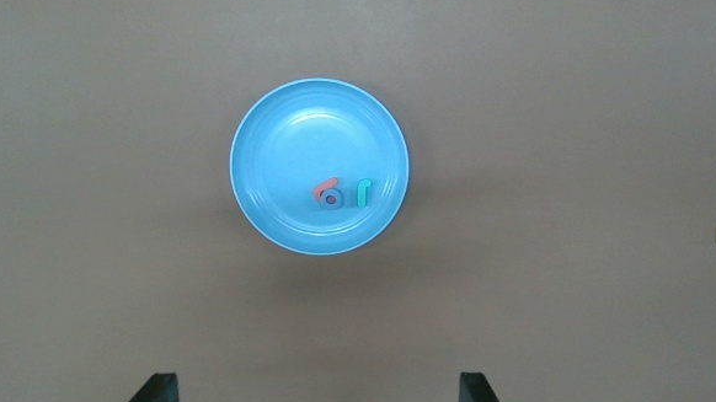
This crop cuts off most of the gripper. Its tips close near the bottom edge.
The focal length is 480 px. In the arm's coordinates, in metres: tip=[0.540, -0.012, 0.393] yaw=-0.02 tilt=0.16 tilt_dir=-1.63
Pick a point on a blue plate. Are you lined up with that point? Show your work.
Blue plate: pixel (318, 160)
Spot straight below the gripper: (343, 172)
Error right in the image ≈ -0.029 m
Error up in the image ≈ 0.013 m
Image right, in the arm's axes = (cos(yaw), sin(yaw)) = (cos(-0.02), sin(-0.02)) = (1.000, -0.020)
Image up, in the arm's axes = (-sin(yaw), cos(yaw)) = (0.020, 1.000)
Move = error right × image right + error up × image up = -0.029 × (1.000, -0.020) + 0.013 × (0.020, 1.000) = (-0.029, 0.014) m
Goal = tip + move = (0.540, -0.012) + (-0.029, 0.014) = (0.511, 0.002) m
Length of the move = √((-0.029)² + 0.014²) = 0.032 m
Lined up (within 0.02 m)? 0.032 ≥ 0.02, so no
